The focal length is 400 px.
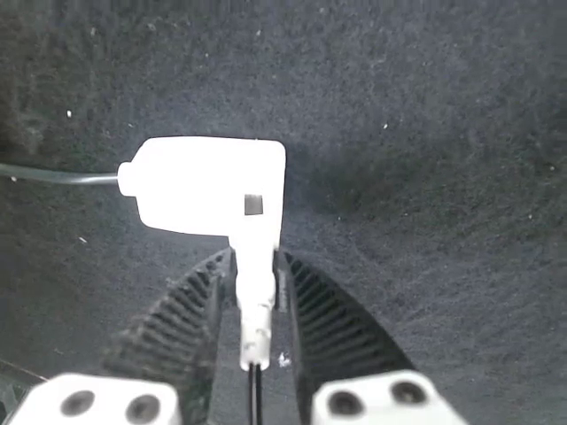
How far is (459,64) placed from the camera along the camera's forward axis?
116 millimetres

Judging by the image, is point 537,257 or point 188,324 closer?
point 188,324

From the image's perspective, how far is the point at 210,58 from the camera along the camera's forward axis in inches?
4.75

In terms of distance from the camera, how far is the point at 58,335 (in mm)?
214

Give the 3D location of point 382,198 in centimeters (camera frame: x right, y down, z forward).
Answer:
(3.8, -0.3, 14.5)

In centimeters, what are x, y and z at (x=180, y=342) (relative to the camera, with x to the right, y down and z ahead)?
(-2.2, 3.0, 9.0)

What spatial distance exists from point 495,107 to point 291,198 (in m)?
0.072

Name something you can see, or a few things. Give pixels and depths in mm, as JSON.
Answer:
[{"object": "socket", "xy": [208, 186], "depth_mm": 132}, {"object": "plug", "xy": [255, 302], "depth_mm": 121}]

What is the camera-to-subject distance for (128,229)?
165 millimetres

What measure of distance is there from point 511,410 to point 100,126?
9.71 inches

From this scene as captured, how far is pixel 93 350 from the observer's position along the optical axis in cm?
22.1

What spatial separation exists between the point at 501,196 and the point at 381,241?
0.146 ft

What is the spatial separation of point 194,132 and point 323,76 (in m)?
0.047

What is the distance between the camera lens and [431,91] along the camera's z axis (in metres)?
0.121

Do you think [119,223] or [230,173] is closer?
[230,173]

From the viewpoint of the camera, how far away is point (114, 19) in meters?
0.116

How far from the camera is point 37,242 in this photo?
174mm
